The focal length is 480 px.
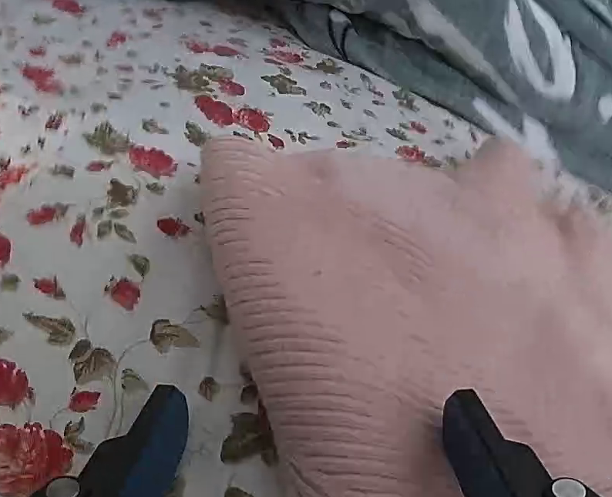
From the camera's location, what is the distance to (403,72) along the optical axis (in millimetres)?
333

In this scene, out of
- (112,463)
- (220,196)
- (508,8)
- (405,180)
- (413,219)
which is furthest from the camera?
(508,8)

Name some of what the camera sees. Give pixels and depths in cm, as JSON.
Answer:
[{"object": "pink garment", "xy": [401, 295], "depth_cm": 14.3}]

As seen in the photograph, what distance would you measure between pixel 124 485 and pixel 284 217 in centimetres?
9.0

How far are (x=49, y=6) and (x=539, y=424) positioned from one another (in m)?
0.34

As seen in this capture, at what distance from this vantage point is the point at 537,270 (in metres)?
0.21

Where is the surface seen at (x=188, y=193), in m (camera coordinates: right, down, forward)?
(-0.043, -0.021, 0.171)

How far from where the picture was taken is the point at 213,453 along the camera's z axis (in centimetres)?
10.7

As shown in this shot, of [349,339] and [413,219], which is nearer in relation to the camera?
[349,339]

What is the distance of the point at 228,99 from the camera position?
23.9cm

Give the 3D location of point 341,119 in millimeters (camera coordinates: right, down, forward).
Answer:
(20, -76, 272)

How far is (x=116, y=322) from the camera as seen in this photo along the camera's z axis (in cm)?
12.0

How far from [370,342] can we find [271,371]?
2.7 centimetres

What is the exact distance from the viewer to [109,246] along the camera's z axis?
136 mm

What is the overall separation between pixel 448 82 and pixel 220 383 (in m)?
0.30

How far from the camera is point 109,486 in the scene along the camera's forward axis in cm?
7.1

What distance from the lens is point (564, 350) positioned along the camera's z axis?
6.60 inches

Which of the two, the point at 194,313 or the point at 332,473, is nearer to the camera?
the point at 332,473
